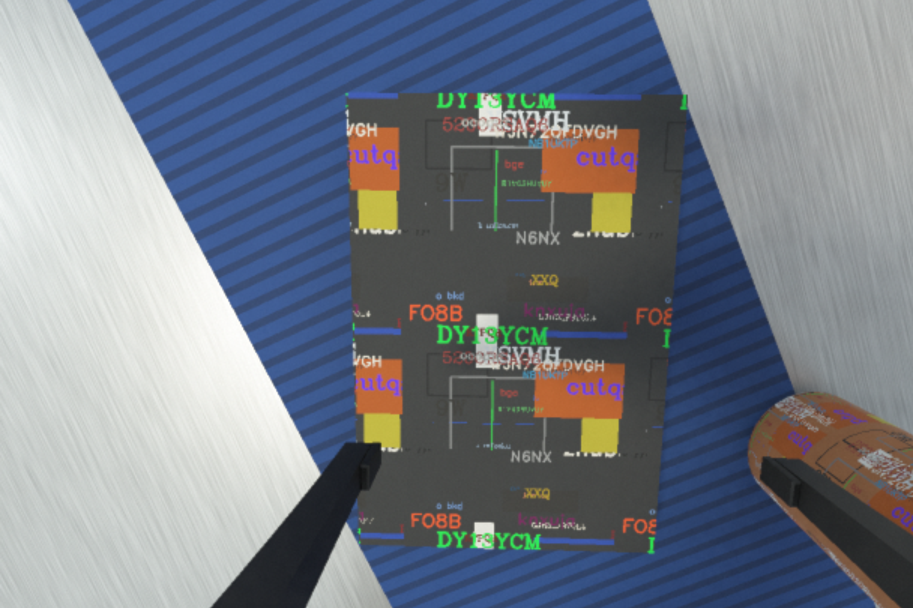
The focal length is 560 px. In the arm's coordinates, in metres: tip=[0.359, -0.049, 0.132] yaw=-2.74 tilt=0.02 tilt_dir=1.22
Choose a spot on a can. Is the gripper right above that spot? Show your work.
Can: at (874, 476)
Spot straight below the gripper: (545, 380)
Gap right in the picture: about 0.101 m
Gap up in the picture: about -0.015 m
Picture right, in the arm's axes = (cos(yaw), sin(yaw)) = (cos(-2.74), sin(-2.74)) = (-0.920, -0.391)
Picture up, in the arm's axes = (-sin(yaw), cos(yaw)) = (0.391, -0.920)
Move = gap right * picture right + gap up * picture up = 0.101 * (-0.920, -0.391) + (-0.015) * (0.391, -0.920) = (-0.099, -0.026) m
New position = tip + move = (0.359, -0.049) + (-0.099, -0.026) = (0.260, -0.075) m
Distance to move = sqrt((-0.099)^2 + (-0.026)^2) = 0.102 m
Lined up (within 0.02 m)? 0.102 >= 0.02, so no
